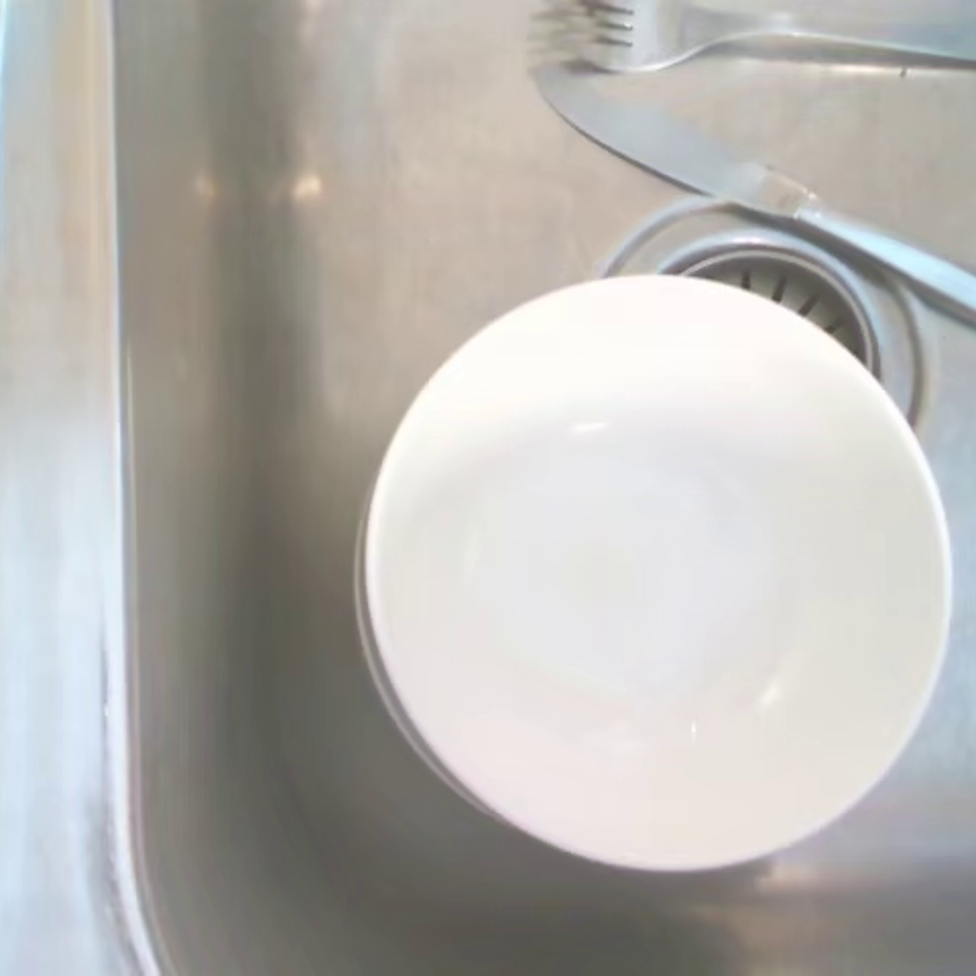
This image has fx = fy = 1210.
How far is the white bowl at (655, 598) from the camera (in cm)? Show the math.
Physical span ~ 15.3 cm
Edges: (655, 277), (655, 867)
Apparent span = 867 - 277 = 590 px
Depth = focal length * physical span / apparent span = 1210 * 15.3 / 590 = 31.4 cm
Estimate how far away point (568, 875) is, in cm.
41.4
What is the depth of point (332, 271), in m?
0.429
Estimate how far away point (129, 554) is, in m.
0.223
